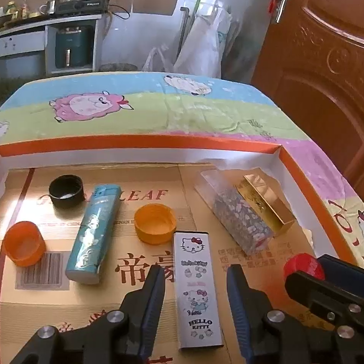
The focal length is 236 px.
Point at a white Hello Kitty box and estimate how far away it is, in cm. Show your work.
Location: (197, 288)
Opposite edges: (175, 291), (215, 287)
Span in the image = sqrt((215 - 175)^2 + (291 - 287)^2) = 40 px
True span ≈ 2.4 cm
Distance from the camera = focal length * true span / span in the image = 236 * 2.4 / 40 = 14.2 cm
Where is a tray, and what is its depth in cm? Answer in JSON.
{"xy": [139, 147], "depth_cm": 20.5}
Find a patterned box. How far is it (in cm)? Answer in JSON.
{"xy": [240, 219], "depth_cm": 17.0}
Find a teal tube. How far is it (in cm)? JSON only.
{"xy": [93, 238], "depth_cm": 13.8}
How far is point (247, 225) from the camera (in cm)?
16.6
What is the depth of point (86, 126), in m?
0.255
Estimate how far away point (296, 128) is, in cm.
38.3
